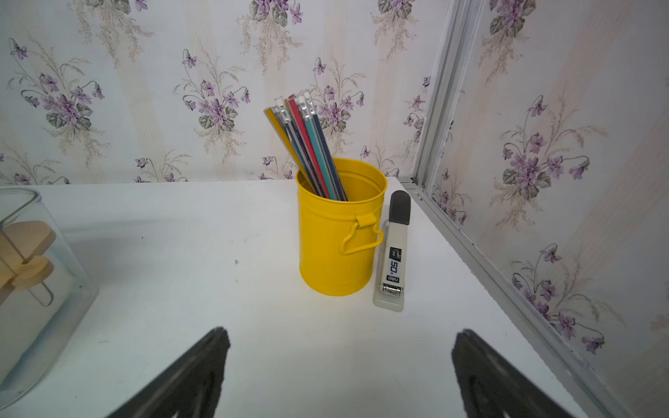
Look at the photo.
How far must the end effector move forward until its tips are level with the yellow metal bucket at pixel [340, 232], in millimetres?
I'd say 126 millimeters.

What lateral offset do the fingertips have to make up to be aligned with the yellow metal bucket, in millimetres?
Best guess: 2 millimeters to the right.

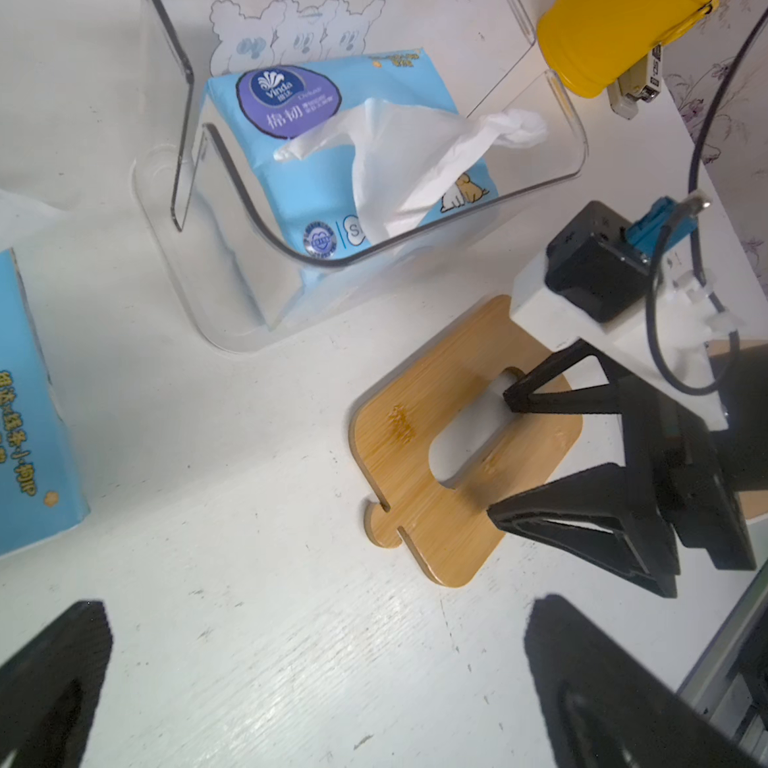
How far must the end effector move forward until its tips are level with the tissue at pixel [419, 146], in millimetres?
I'd say 139 millimeters.

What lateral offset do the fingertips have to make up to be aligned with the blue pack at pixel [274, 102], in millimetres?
Best guess: 20 millimeters to the left.

